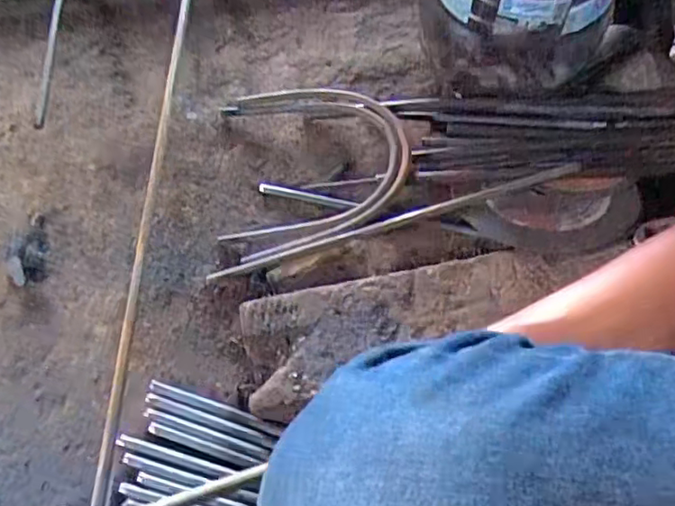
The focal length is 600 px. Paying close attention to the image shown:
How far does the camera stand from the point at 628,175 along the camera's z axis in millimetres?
700

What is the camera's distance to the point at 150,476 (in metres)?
0.619

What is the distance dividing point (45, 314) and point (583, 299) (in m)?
0.594

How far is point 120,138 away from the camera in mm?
820

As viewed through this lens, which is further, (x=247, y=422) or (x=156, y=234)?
(x=156, y=234)

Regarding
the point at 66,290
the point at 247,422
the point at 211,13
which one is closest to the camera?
the point at 247,422

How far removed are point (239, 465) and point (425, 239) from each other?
13.11 inches

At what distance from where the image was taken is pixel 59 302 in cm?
71.0

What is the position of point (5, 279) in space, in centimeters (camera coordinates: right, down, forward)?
(-40.6, 3.3, 72.9)

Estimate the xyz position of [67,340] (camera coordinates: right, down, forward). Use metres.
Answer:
(-0.312, 0.102, 0.688)

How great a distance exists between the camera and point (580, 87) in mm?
762

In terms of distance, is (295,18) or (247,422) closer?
(247,422)

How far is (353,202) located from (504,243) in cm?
19.2

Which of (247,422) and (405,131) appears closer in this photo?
(247,422)

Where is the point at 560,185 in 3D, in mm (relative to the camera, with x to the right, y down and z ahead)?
(264, -81, 706)

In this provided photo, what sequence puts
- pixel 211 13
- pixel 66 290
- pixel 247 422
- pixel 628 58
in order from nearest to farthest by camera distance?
pixel 247 422 < pixel 66 290 < pixel 628 58 < pixel 211 13

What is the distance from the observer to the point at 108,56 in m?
0.887

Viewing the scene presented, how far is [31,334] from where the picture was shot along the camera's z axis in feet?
2.259

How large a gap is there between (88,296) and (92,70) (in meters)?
0.369

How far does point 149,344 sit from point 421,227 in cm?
34.9

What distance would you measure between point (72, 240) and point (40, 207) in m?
0.072

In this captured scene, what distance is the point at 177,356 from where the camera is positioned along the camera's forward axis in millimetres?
684

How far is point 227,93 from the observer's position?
86.5 cm
